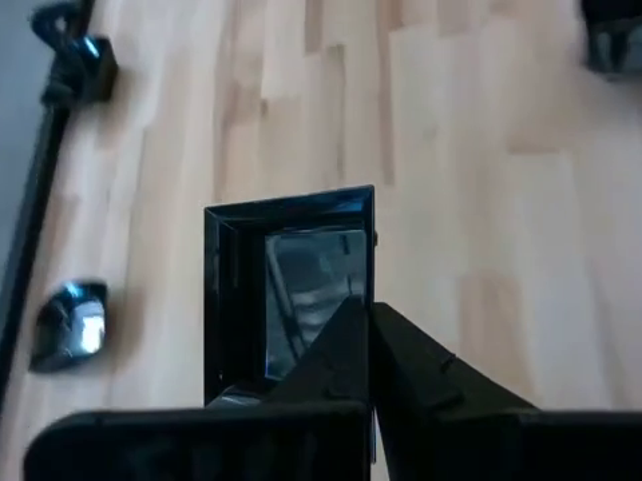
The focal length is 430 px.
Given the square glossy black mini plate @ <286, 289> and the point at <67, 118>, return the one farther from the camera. The point at <67, 118>
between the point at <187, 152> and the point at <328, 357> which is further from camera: The point at <187, 152>
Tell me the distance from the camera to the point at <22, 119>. Approximately 210.3 centimeters
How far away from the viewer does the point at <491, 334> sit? Approximately 29.2 centimeters
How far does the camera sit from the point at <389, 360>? Approximately 7.9 centimeters
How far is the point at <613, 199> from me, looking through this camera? Approximately 28.7 centimeters
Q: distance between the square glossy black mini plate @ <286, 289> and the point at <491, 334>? Approximately 21.1 centimeters
